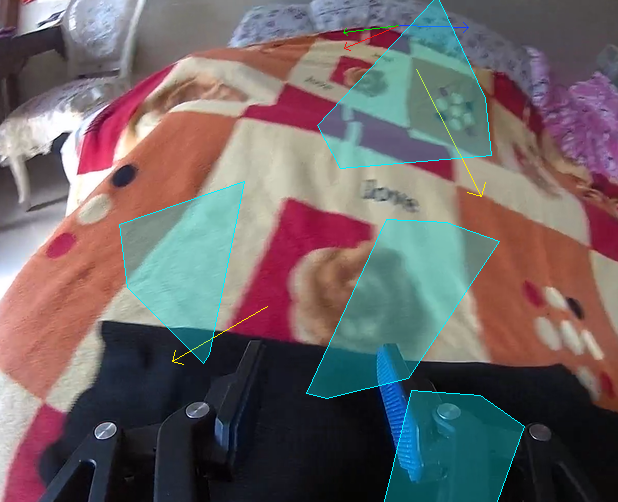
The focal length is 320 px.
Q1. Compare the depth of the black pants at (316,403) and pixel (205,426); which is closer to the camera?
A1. pixel (205,426)

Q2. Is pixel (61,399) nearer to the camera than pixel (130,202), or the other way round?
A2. pixel (61,399)

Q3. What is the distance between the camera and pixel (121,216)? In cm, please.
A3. 24.4

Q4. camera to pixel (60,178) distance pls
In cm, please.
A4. 116.4

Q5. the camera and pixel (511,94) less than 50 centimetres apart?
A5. no

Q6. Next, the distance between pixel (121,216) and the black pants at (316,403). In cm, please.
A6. 22.7

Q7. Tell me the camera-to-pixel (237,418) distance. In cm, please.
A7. 7.1

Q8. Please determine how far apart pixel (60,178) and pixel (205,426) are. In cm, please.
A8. 166.9

